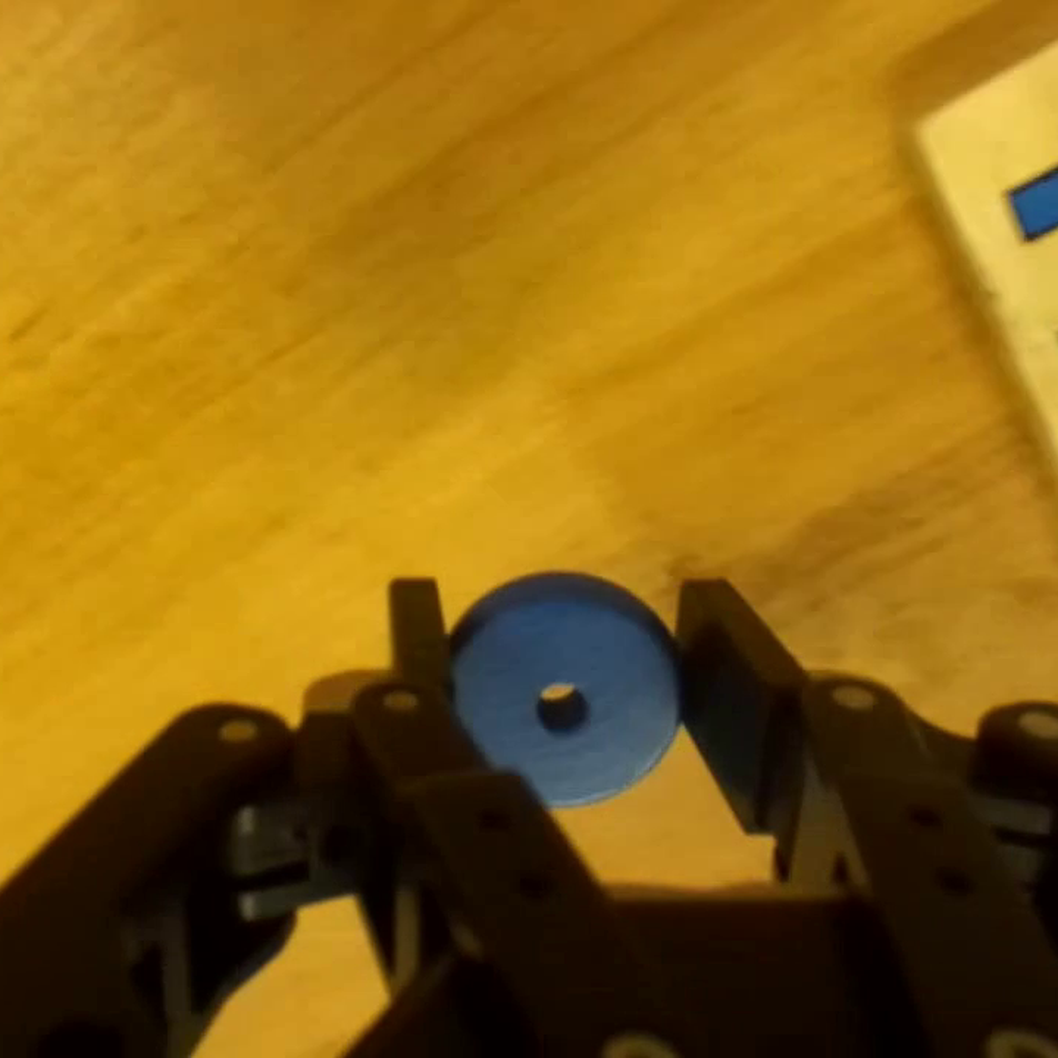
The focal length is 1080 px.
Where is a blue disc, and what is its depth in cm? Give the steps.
Pixel: (565, 673)
Opposite edges: (560, 574), (571, 804)
Size in pixels = √((571 − 560)² + (804 − 574)²) = 230 px
Real size ≈ 3.5 cm
Distance from the camera = focal length × real size ÷ size in pixels = 1080 × 3.5 ÷ 230 = 16.4 cm
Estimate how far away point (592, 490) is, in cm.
22.7
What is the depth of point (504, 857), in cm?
9.1
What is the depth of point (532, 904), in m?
0.085
